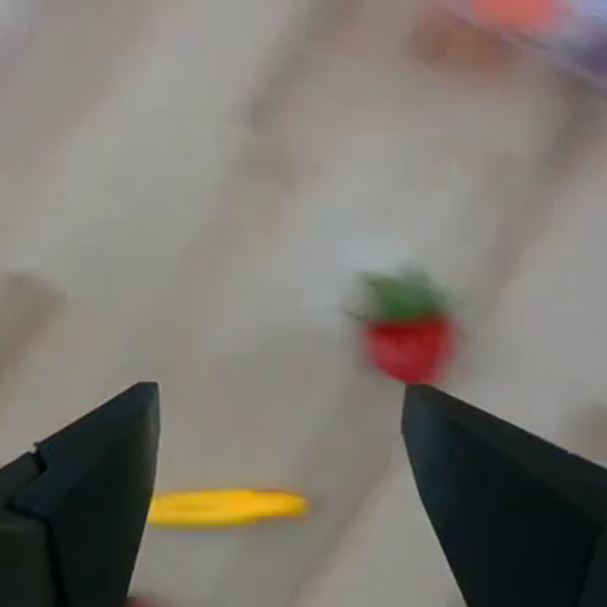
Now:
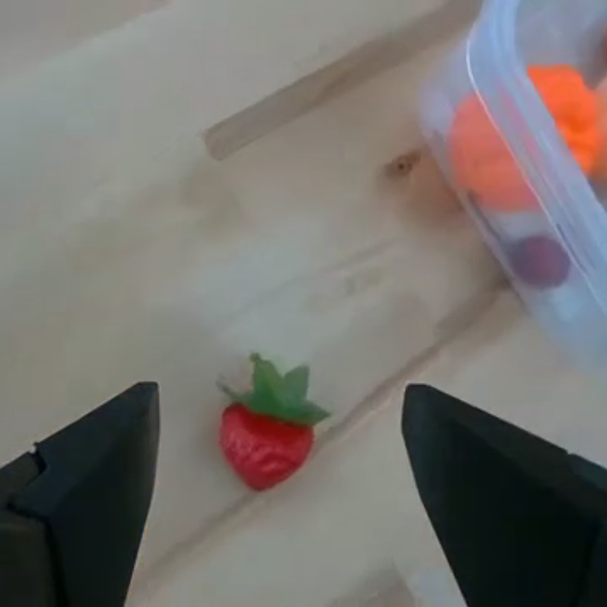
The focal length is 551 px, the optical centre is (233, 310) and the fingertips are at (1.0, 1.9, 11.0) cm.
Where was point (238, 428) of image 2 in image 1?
[381, 341]
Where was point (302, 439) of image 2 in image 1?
[439, 328]
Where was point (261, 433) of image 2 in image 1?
[402, 337]
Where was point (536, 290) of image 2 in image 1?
out of view
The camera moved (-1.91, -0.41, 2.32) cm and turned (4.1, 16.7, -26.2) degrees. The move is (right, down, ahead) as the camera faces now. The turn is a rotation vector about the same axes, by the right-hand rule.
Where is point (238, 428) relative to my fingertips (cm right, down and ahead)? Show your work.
Same point in image 1: (381, 341)
Lens distortion: small
Without the rotation = (381, 341) rotated by (-4.1, -16.7, 26.2) degrees = (186, 404)
Parallax in x = 186 - 238 = -52 px
Pixels from centre = 186 - 233 = -47 px
Depth = (focal length * move right - pixels from centre * move ahead) / parallax = (551 * (-1.91) - (-47) * 2.32) / (-52) = (-1052.41 - (-109.04)) / (-52) = -943.37 / (-52) = 18.1 cm
Right of the camera = (x - centre x) * depth / focal length = (238 - 233) * 18.1 / 551 = 0.2 cm
Down from the camera = (y - centre y) * depth / focal length = (428 - 310) * 18.1 / 551 = 3.9 cm
Offset = (right, down, depth) - fingertips = (0.2, 3.9, 18.1) - (1.0, 1.9, 11.0) = (-0.8, 2.0, 7.1) cm
Between the fingers? no
